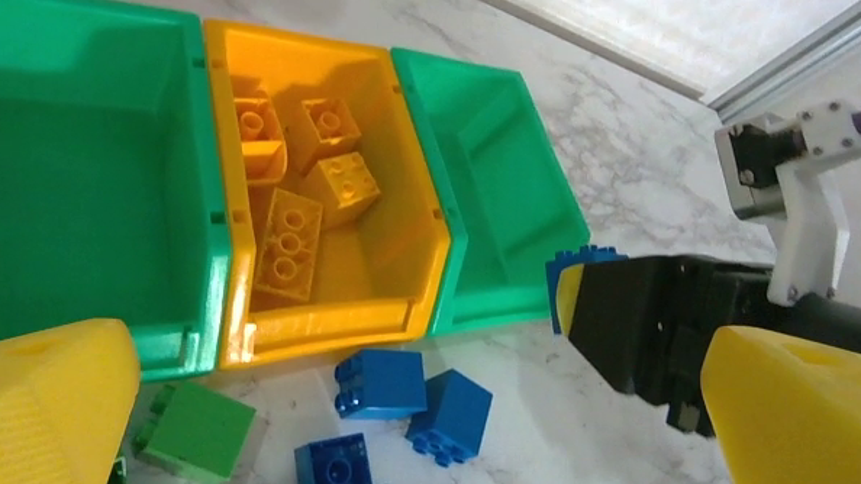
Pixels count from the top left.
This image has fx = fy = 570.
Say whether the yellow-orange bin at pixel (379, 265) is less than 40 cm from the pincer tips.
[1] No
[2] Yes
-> [2] Yes
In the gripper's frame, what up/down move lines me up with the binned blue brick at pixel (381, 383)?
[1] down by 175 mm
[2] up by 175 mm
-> [1] down by 175 mm
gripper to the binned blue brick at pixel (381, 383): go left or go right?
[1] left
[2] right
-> [1] left
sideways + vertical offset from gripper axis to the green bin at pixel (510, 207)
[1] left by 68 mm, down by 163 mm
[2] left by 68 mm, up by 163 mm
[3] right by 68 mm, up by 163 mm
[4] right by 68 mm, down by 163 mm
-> [4] right by 68 mm, down by 163 mm
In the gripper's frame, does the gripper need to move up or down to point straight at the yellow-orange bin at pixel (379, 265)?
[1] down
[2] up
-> [1] down
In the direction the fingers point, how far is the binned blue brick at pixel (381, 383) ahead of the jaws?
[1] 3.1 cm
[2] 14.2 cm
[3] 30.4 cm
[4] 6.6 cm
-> [2] 14.2 cm
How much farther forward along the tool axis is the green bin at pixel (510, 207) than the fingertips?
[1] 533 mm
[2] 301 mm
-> [2] 301 mm
